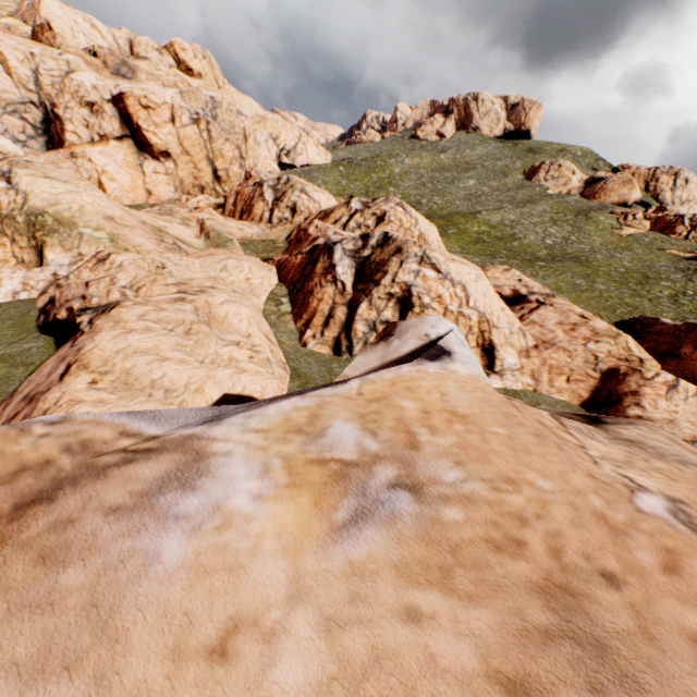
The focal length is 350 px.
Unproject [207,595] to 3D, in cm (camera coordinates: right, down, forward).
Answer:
(-87, 153, 216)

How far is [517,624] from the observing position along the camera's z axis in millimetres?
2230

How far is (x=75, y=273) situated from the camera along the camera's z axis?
1641 cm

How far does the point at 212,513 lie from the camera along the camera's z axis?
264cm

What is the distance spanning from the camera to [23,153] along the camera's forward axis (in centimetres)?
4844

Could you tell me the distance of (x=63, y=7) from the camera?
58406 mm

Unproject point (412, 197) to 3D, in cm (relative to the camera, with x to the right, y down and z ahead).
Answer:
(1253, -2967, 6856)

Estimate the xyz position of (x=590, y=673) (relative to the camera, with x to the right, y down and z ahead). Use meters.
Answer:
(1.44, 1.94, 2.08)

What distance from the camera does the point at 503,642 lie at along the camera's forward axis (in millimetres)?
2143

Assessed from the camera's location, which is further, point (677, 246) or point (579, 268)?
point (677, 246)

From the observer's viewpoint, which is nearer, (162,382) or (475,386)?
(475,386)

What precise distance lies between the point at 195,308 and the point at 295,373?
519 centimetres

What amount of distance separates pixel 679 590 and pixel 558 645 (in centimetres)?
107

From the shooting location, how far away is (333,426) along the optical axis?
3830 millimetres

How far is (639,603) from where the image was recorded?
7.98 feet

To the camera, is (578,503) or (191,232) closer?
(578,503)

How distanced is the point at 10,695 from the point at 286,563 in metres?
1.46

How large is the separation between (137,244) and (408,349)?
23598mm

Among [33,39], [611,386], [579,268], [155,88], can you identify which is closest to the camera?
[611,386]

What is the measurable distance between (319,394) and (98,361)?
33.4ft

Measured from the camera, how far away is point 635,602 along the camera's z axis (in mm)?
2441

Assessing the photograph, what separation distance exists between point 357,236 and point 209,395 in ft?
47.0

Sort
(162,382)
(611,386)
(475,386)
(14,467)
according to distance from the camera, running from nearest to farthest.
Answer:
(14,467) → (475,386) → (162,382) → (611,386)
